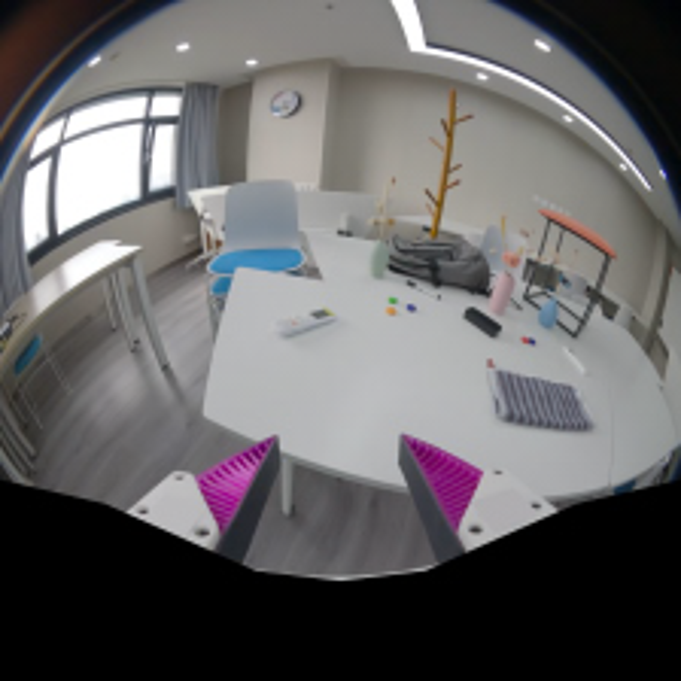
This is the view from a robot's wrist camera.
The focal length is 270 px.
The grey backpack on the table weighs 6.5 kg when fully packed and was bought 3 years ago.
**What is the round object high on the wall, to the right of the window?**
It is a wall clock.

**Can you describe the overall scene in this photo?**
A two-jaw gripper with pink ribbed pads is held in front of a white table in a bright room with a grey wood-look floor. Various small items are spread over the table, and there are chairs, another table and a wide window with curtains around it.

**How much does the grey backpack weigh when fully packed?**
The grey backpack weighs 6.5 kg when fully packed.

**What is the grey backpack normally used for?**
Carrying belongings

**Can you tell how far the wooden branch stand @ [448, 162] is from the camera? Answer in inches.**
approx. 46.1 inches

